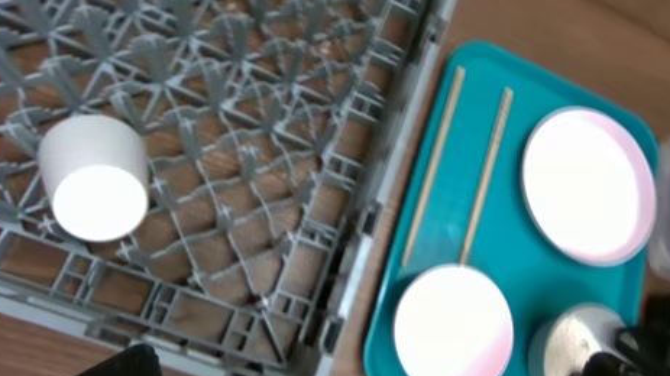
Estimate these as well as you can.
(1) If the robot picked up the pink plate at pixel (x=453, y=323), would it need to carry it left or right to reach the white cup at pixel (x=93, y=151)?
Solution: left
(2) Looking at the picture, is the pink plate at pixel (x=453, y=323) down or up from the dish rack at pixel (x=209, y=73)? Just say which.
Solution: down
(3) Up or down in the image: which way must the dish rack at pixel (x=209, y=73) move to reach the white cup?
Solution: down
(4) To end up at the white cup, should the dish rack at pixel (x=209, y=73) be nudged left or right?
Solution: left
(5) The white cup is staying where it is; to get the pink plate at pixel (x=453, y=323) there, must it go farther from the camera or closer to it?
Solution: closer
